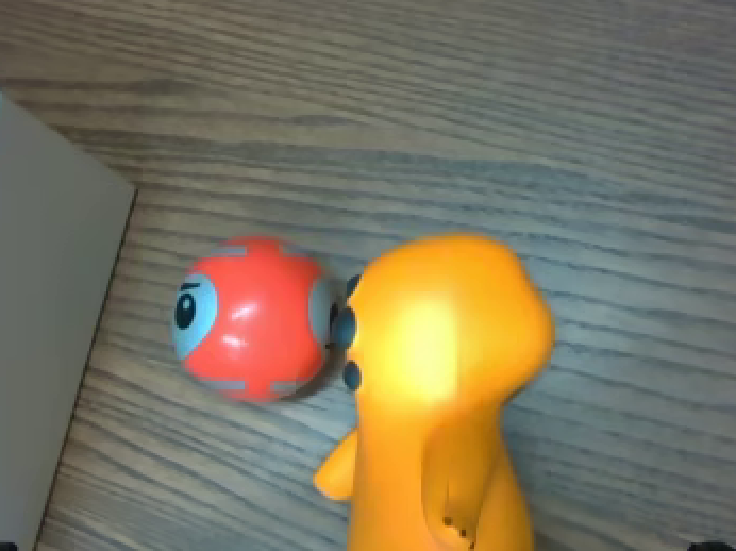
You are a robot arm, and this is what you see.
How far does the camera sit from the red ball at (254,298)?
I'd say 22.5cm.
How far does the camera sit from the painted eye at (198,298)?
I'd say 22.8cm.
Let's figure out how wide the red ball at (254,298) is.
Probably around 5.2cm.
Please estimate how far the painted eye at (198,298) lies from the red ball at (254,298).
They're about 1.9cm apart.
